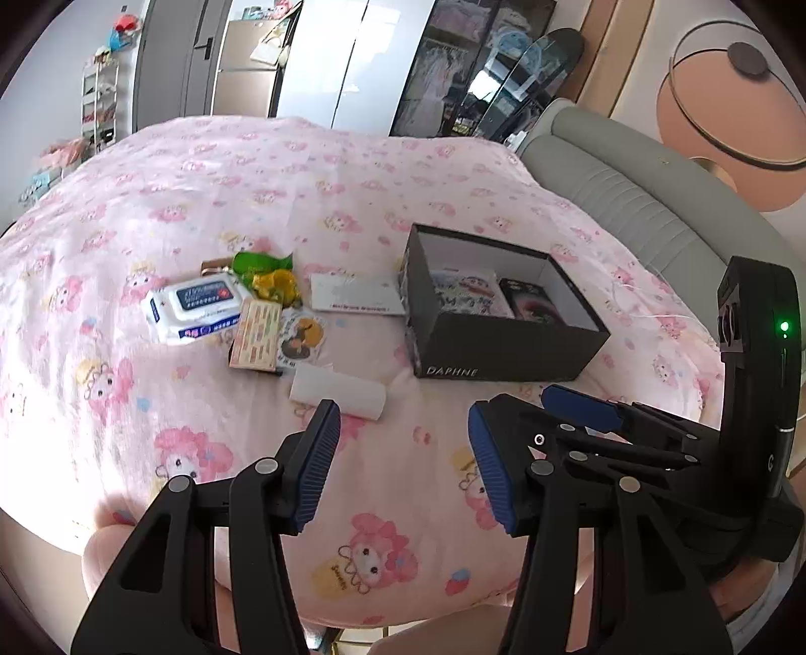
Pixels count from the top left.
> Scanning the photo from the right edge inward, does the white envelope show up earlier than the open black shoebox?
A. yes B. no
B
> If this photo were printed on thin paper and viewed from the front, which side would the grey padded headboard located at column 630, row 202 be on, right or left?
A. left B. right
B
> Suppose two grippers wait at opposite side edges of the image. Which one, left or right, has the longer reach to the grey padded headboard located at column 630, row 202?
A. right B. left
B
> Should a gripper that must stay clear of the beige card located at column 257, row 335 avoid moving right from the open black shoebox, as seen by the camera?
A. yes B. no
B
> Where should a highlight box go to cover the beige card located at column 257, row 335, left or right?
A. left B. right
A
